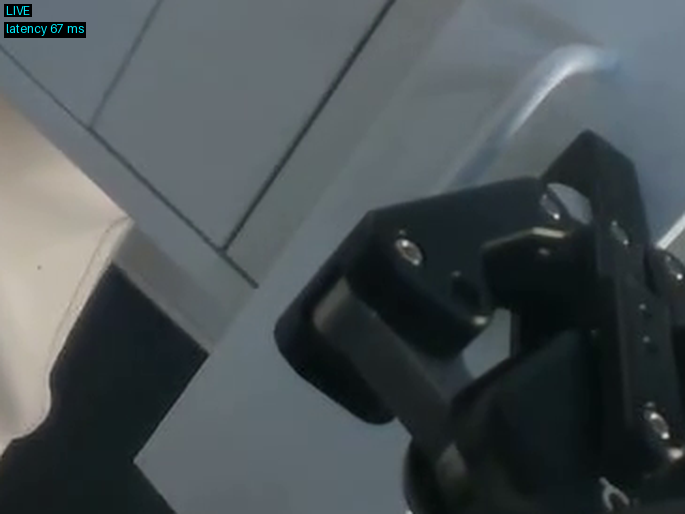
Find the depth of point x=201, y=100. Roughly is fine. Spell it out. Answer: four hundred sixty millimetres
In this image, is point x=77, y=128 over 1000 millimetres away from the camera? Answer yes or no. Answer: no
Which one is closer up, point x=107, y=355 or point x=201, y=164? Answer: point x=201, y=164
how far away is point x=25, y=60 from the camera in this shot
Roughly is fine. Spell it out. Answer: four hundred ninety-five millimetres
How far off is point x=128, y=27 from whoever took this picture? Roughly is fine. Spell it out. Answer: four hundred sixty-eight millimetres
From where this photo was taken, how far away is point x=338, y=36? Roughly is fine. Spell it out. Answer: four hundred twenty-six millimetres
